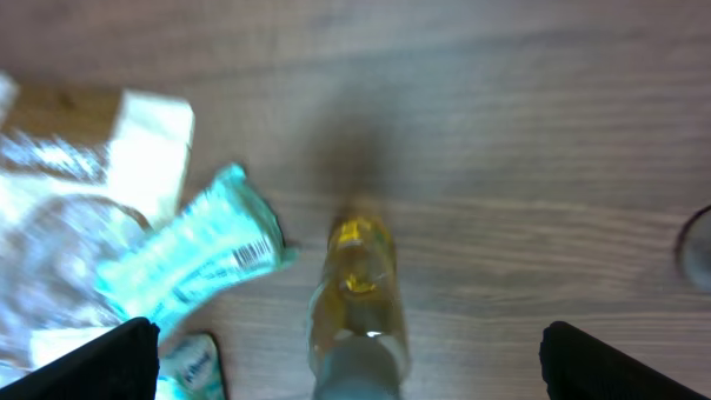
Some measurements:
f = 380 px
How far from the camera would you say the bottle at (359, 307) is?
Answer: 15.8 cm
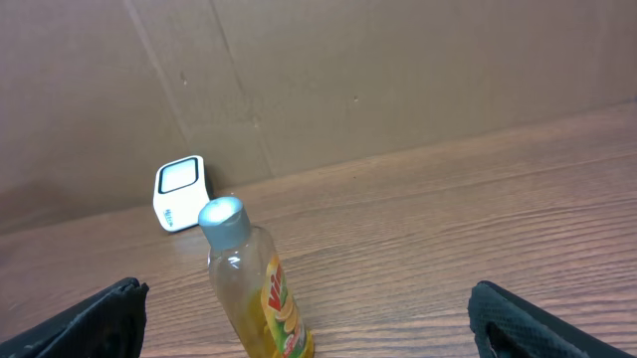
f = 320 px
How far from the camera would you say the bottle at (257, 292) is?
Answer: 22.3 cm
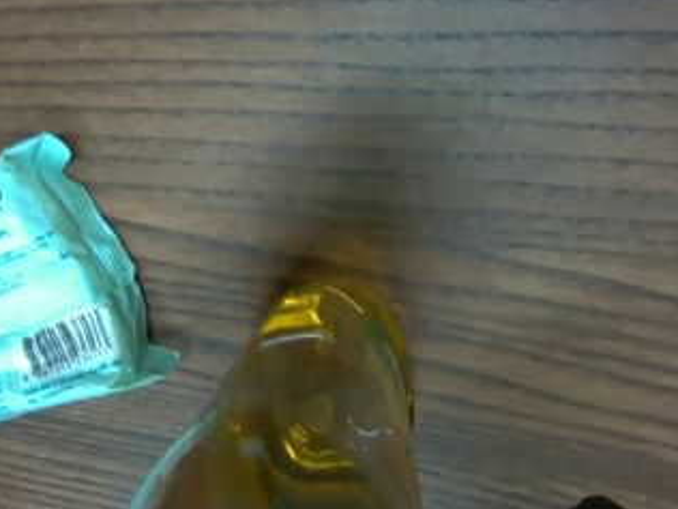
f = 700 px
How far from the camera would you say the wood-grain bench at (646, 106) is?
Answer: 19.6 cm
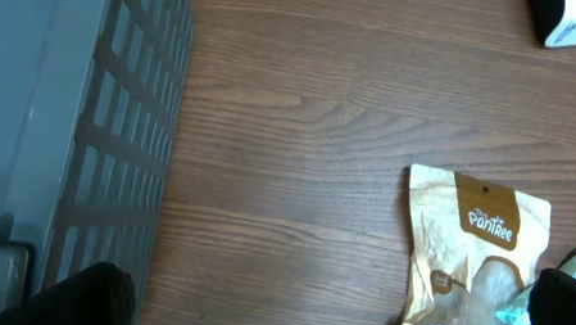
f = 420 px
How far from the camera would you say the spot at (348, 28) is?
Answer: 43.2 cm
